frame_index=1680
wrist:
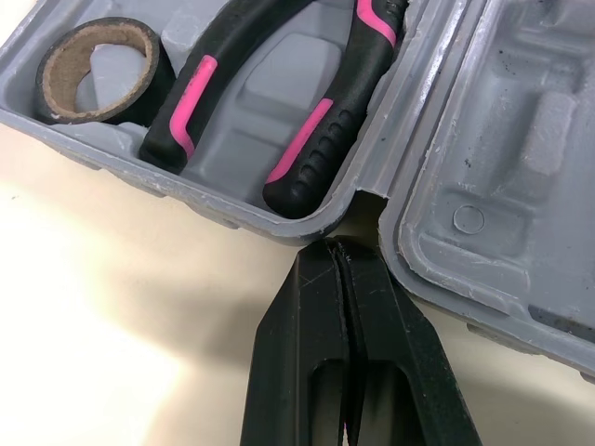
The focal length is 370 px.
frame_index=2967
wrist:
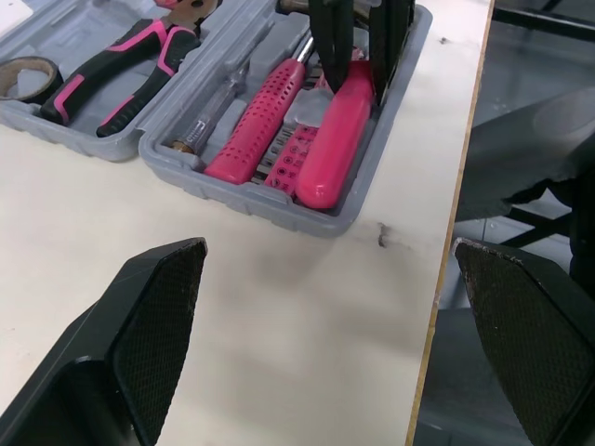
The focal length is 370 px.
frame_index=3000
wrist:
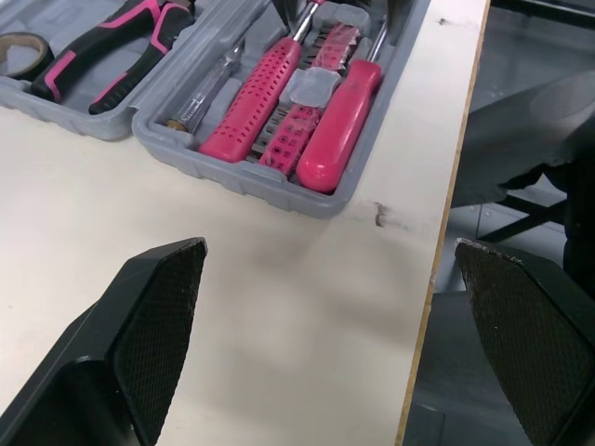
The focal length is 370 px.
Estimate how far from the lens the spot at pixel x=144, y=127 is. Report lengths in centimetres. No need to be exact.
19
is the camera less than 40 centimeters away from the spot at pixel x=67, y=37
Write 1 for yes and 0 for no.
1
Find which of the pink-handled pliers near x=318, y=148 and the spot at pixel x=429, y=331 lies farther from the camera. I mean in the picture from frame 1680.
pink-handled pliers near x=318, y=148
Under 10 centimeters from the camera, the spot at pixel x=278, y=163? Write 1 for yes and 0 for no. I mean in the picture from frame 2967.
0
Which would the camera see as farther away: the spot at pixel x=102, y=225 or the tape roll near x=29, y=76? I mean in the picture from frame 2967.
tape roll near x=29, y=76
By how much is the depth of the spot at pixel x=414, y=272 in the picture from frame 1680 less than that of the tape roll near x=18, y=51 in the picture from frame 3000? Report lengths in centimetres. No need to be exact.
15
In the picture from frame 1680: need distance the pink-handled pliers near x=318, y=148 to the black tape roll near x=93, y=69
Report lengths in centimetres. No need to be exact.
9
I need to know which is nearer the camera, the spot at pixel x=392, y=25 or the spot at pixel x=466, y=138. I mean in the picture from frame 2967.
spot at pixel x=392, y=25
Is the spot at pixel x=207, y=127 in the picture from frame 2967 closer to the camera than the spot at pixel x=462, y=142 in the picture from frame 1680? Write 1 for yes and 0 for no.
0
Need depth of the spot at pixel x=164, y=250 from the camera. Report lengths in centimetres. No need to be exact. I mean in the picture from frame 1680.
11
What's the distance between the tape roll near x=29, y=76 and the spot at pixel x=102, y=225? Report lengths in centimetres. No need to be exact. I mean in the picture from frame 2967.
13
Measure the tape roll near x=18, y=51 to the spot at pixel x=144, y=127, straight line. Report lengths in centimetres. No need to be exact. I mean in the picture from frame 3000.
12
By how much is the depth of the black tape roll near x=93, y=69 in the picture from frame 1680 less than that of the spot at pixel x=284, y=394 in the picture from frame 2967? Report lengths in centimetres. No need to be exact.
2
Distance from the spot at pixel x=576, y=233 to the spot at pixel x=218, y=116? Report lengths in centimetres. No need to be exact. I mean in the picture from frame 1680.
11
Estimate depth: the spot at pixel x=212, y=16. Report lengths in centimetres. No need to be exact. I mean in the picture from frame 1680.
13
